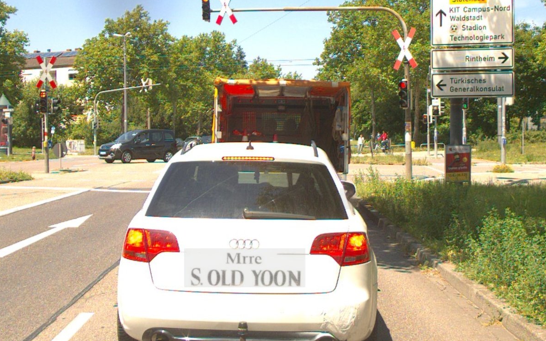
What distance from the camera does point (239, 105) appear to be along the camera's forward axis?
15.0 meters

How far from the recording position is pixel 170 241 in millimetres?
4340

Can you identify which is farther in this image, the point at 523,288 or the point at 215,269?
the point at 523,288

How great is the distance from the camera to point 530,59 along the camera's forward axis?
60861 millimetres

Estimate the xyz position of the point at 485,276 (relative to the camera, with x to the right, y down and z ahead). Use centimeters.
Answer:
(206, 98, 729)

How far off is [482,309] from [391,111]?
69.4m

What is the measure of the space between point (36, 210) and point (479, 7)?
11.4 metres

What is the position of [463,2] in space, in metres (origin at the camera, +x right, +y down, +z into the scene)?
(4.73, -4.00, 18.37)

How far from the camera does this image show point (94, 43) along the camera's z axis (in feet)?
253

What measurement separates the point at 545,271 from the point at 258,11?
20.3 metres

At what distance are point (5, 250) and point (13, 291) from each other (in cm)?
269

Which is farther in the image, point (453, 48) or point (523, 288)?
point (453, 48)

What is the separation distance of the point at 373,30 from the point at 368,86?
413 inches

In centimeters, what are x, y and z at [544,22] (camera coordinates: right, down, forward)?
(2352, -1221, 6421)

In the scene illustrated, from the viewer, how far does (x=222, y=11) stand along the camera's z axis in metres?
25.4

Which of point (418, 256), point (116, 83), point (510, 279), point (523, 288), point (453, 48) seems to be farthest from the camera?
point (116, 83)

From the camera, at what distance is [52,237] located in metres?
11.0

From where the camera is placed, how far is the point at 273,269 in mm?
4465

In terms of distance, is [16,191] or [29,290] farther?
[16,191]

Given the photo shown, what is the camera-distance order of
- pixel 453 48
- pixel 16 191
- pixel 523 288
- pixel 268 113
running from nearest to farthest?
pixel 523 288, pixel 268 113, pixel 453 48, pixel 16 191

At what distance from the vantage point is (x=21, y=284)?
24.7ft

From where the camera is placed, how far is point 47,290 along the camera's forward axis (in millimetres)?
7159

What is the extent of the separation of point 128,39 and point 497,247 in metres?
72.0
